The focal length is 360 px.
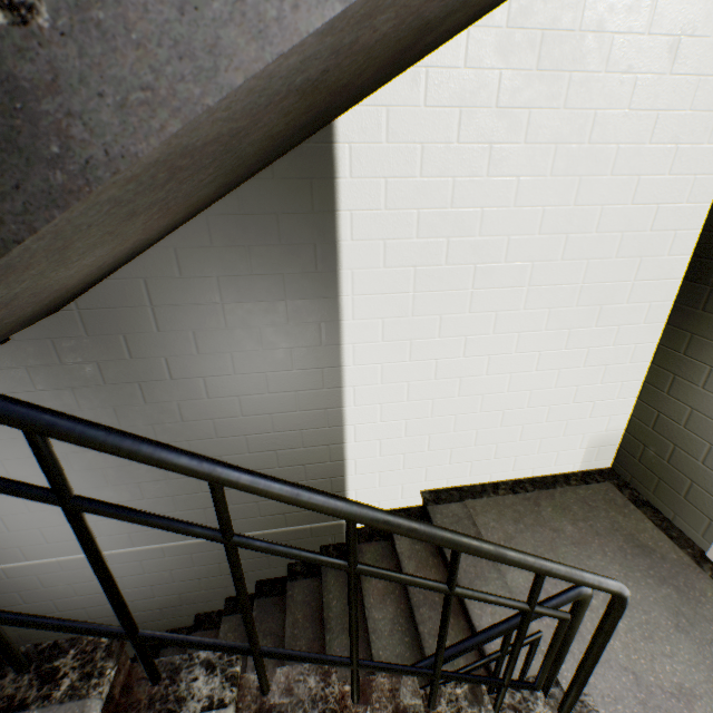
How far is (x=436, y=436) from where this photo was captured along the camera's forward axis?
9.39 ft

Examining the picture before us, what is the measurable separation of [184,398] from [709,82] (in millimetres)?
3687

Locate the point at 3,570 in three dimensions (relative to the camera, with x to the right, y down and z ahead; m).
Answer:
(-2.77, 1.69, 2.80)

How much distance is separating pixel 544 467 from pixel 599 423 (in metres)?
0.60

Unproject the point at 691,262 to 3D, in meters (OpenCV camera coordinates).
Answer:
(2.35, -0.66, 2.50)

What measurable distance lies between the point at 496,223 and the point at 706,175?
1.41 metres

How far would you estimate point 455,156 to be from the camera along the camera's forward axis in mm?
2008

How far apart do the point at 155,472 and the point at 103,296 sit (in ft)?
4.35

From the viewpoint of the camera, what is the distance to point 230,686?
106 centimetres

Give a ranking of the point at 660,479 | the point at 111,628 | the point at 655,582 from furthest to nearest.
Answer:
the point at 660,479, the point at 655,582, the point at 111,628

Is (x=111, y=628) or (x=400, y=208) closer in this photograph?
(x=111, y=628)

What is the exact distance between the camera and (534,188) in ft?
7.04

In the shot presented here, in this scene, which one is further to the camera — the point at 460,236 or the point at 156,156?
the point at 460,236

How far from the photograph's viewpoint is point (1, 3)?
47 cm

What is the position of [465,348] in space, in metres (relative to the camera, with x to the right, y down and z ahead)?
(0.78, -0.06, 2.55)

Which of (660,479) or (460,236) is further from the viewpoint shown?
(660,479)

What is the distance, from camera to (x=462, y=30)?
67.8 inches

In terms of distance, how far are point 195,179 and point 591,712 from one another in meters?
2.72

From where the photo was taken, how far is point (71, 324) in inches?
82.4

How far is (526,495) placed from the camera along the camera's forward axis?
303cm

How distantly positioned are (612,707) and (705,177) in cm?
310

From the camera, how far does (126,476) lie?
2596 mm

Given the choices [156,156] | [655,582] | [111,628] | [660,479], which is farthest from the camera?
[660,479]
